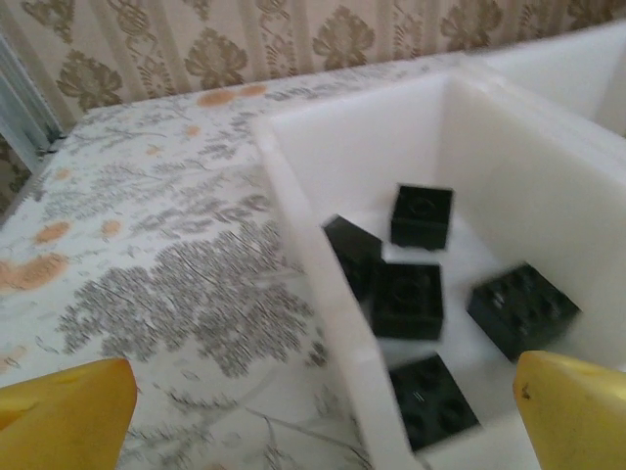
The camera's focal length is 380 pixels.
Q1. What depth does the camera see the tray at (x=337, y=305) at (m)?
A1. Depth: 0.109 metres.

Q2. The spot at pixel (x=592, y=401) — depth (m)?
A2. Depth: 0.068 metres.

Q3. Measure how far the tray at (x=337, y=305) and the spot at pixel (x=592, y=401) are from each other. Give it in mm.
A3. The distance is about 60 millimetres.

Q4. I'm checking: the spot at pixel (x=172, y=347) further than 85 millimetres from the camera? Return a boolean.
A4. True

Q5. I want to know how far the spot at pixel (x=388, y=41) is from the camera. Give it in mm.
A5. Depth: 420 millimetres.

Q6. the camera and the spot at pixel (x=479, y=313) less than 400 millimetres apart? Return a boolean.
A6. True

